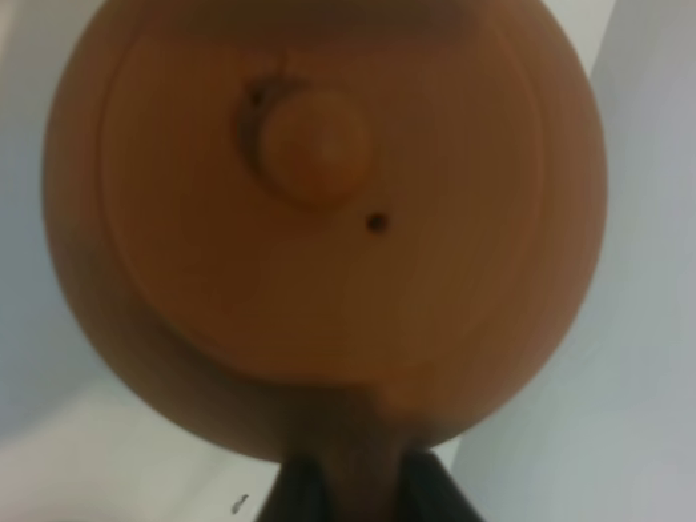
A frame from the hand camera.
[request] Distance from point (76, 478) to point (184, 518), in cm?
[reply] 6.5 centimeters
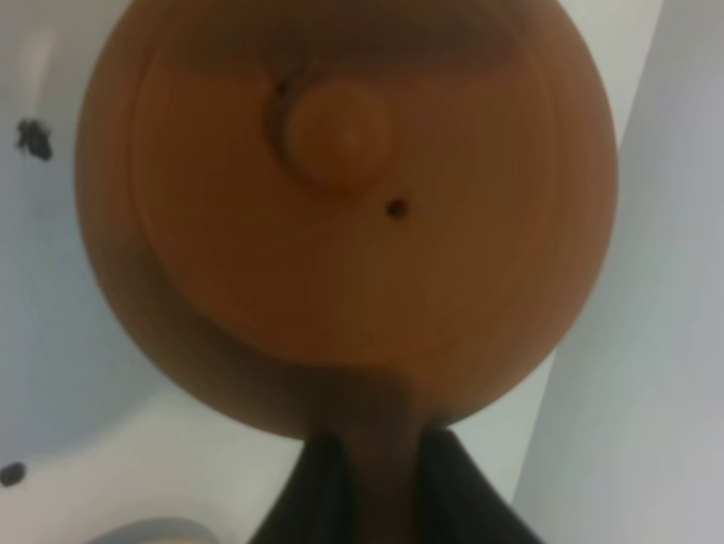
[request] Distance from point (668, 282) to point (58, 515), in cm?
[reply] 32.7 centimeters
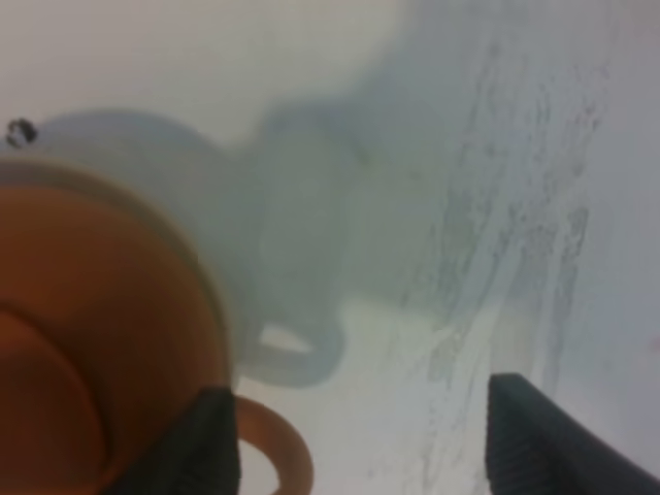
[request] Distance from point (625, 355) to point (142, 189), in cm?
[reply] 15.5 centimeters
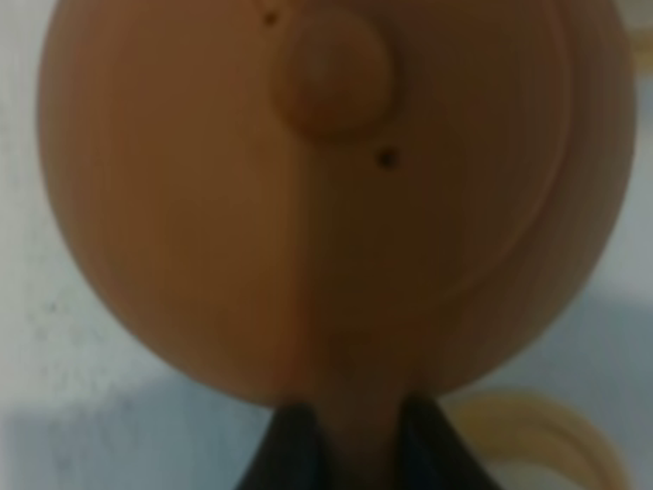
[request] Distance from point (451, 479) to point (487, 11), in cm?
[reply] 8.1 centimeters
